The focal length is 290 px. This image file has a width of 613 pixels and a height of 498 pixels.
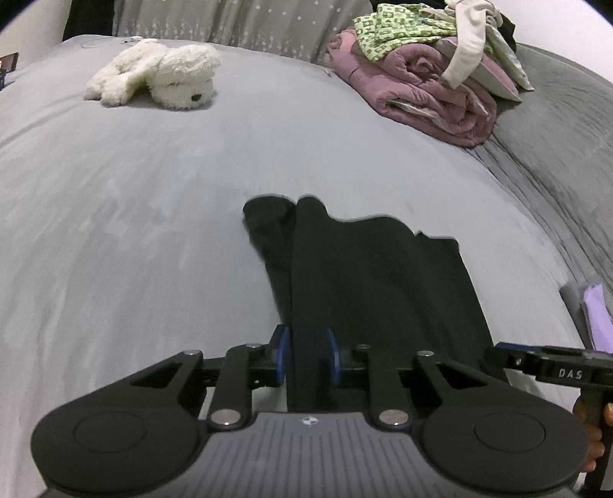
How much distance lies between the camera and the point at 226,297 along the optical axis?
21.0 cm

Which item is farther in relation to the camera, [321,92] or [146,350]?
[321,92]

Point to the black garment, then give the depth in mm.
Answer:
(376, 276), 252 mm

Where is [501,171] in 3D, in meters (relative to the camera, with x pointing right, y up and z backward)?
(0.693, 0.335, -0.817)

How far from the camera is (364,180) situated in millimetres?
423

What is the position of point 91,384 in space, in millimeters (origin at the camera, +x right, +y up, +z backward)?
(-135, -74, -128)

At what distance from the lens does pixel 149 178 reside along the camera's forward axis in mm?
265

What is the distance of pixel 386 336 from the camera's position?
21.2 centimetres

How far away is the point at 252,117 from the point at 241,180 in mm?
219

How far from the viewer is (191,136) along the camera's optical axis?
13.85 inches

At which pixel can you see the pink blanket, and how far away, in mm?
(433, 96), 782 mm

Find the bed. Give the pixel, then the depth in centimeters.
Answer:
(115, 230), 20.8 centimeters

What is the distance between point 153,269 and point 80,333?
7.9 centimetres

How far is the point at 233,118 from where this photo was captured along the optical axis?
1.408 feet

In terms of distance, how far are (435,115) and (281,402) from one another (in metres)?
0.99

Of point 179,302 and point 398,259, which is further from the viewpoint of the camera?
point 398,259

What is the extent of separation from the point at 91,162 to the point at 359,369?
353 mm

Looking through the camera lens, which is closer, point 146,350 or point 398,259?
point 146,350

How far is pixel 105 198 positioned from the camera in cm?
22.5

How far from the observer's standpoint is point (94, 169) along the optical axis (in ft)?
0.80
